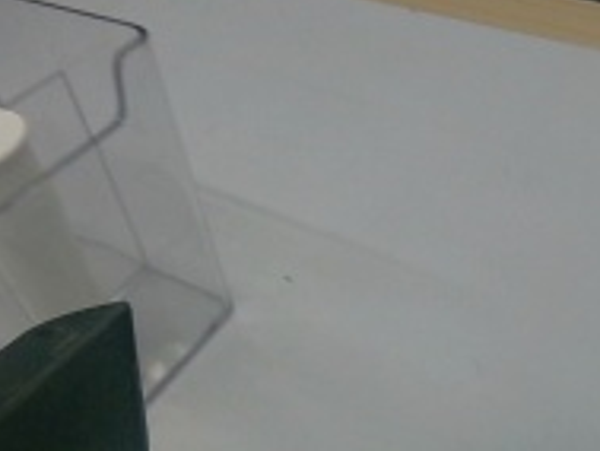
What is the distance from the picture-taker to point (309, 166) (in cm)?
32.1

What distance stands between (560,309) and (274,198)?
133 millimetres

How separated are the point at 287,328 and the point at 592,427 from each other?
109mm

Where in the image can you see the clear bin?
(122, 93)

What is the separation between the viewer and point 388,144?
32.3cm

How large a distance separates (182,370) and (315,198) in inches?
3.87

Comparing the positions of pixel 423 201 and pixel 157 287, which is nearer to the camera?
pixel 157 287

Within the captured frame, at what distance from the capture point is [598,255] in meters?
0.249

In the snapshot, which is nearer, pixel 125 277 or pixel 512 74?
pixel 125 277

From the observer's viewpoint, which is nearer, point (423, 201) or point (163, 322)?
point (163, 322)

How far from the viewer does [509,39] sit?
37.3cm

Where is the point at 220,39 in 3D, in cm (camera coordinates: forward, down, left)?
(42.5, -10.8, 4.4)

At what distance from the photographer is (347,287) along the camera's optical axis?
0.259 m

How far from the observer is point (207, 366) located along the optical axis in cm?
24.1

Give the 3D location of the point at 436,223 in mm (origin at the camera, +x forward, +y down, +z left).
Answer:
(278, -1, -56)

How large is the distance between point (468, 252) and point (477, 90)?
0.114m

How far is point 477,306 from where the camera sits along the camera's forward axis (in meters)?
0.241

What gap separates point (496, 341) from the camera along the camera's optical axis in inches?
8.95
